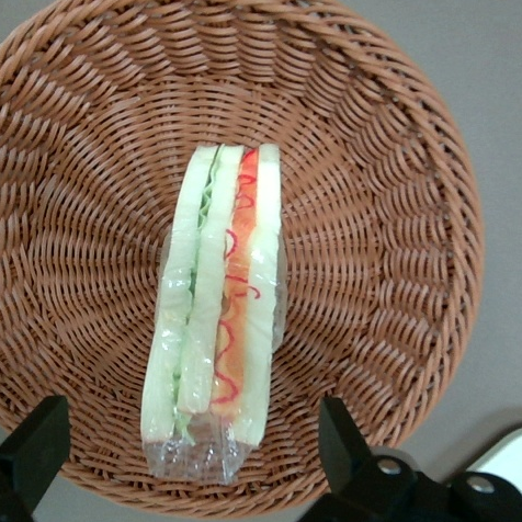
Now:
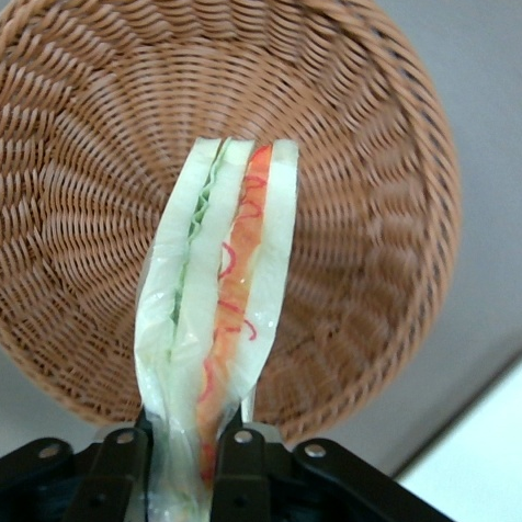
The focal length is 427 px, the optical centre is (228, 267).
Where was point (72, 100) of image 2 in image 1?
[89, 117]
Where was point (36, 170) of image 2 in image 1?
[35, 183]
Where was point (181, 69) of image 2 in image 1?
[210, 105]
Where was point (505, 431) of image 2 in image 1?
hidden
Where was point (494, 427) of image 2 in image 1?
hidden
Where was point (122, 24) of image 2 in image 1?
[159, 50]
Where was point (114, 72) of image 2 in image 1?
[139, 96]
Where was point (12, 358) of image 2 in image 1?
out of view
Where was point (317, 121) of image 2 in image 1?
[340, 177]
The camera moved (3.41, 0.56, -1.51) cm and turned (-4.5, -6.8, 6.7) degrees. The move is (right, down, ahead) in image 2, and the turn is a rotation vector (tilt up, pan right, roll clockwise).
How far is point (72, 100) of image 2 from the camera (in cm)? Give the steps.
Same point in image 1: (89, 117)
Lens distortion: small
Corrected for the turn = (89, 117) rotated by (4.5, 6.8, -6.7) degrees = (122, 99)
Shift in x = 122 - 72 = 50 px
Pixels from centre = 122 - 228 = -106 px
Depth = (focal length × move right - pixels from centre × move ahead) / shift = (427 × 3.41 - (-106) × (-1.51)) / 50 = (1456.07 - 160.06) / 50 = 1296.01 / 50 = 25.9 cm
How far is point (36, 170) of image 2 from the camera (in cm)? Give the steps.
Same point in image 1: (35, 183)
Lens distortion: small
Corrected for the turn = (35, 183) rotated by (4.5, 6.8, -6.7) degrees = (81, 172)
Shift in x = 81 - 36 = 45 px
Pixels from centre = 81 - 228 = -147 px
Depth = (focal length × move right - pixels from centre × move ahead) / shift = (427 × 3.41 - (-147) × (-1.51)) / 45 = (1456.07 - 221.97) / 45 = 1234.1 / 45 = 27.4 cm
